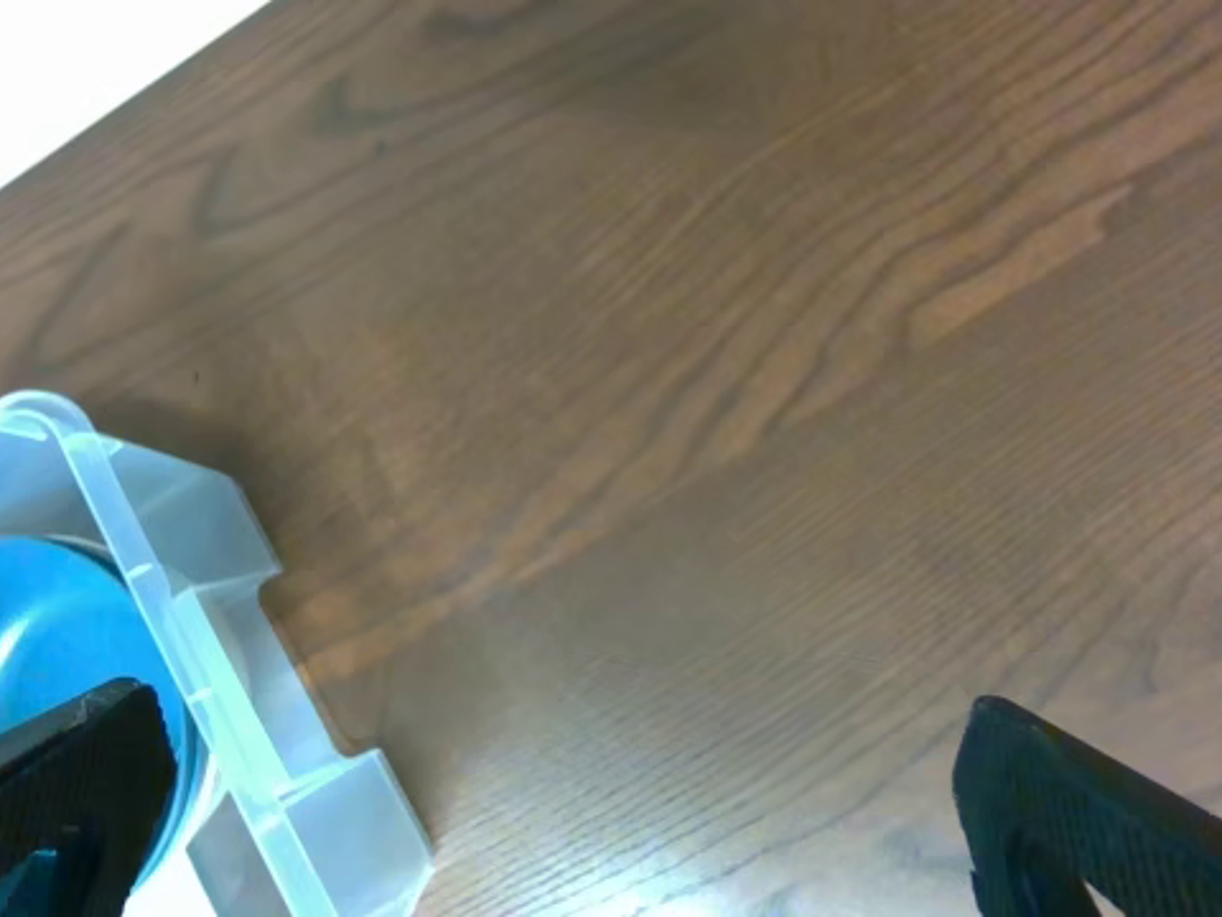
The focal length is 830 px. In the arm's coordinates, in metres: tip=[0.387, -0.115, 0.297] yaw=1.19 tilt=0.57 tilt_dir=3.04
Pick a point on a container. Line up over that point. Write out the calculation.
Container: pixel (311, 841)
Spot straight below the gripper: (665, 604)
Offset right in the picture ≈ -0.126 m
Offset up in the picture ≈ -0.083 m
Picture right, in the arm's axes = (cos(yaw), sin(yaw)) = (cos(1.19), sin(1.19)) = (0.372, 0.928)
Picture up, in the arm's axes = (-sin(yaw), cos(yaw)) = (-0.928, 0.372)
Move = offset right * picture right + offset up * picture up = -0.126 * (0.372, 0.928) + (-0.083) * (-0.928, 0.372) = (0.030, -0.148) m
Goal = tip + move = (0.387, -0.115) + (0.030, -0.148) = (0.417, -0.263) m
Distance to move = sqrt(0.030^2 + (-0.148)^2) = 0.151 m
Lined up before moving (within 0.02 m)? 0.151 >= 0.02, so no
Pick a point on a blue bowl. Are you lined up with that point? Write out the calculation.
Blue bowl: pixel (6, 627)
Spot straight below the gripper: (665, 604)
Offset right in the picture ≈ -0.302 m
Offset up in the picture ≈ -0.011 m
Picture right, in the arm's axes = (cos(yaw), sin(yaw)) = (cos(1.19), sin(1.19)) = (0.372, 0.928)
Picture up, in the arm's axes = (-sin(yaw), cos(yaw)) = (-0.928, 0.372)
Move = offset right * picture right + offset up * picture up = -0.302 * (0.372, 0.928) + (-0.011) * (-0.928, 0.372) = (-0.102, -0.284) m
Goal = tip + move = (0.387, -0.115) + (-0.102, -0.284) = (0.285, -0.399) m
Distance to move = sqrt((-0.102)^2 + (-0.284)^2) = 0.302 m
Lined up (within 0.02 m)? 0.302 >= 0.02, so no
